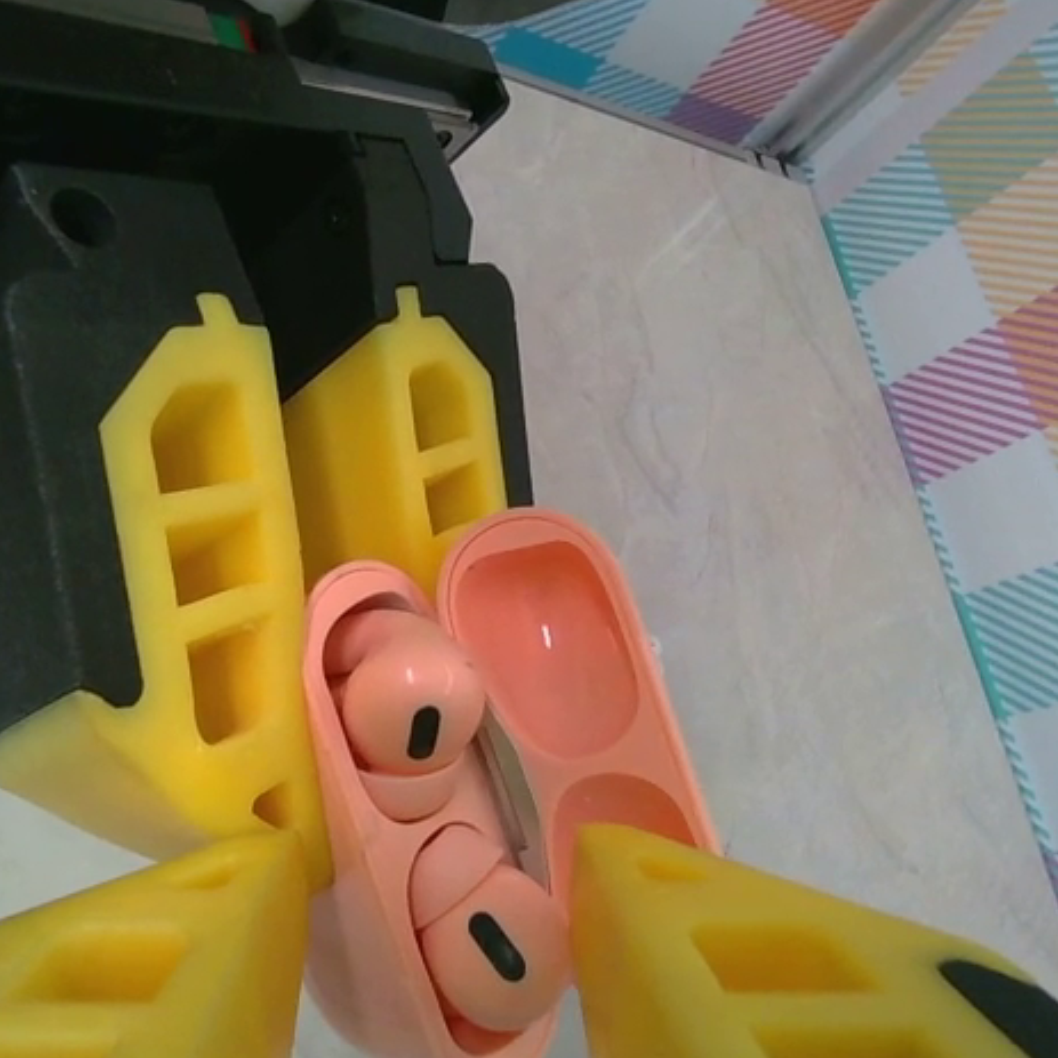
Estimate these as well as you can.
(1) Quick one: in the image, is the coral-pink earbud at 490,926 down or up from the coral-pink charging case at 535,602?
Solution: down
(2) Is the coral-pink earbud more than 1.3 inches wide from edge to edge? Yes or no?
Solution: no
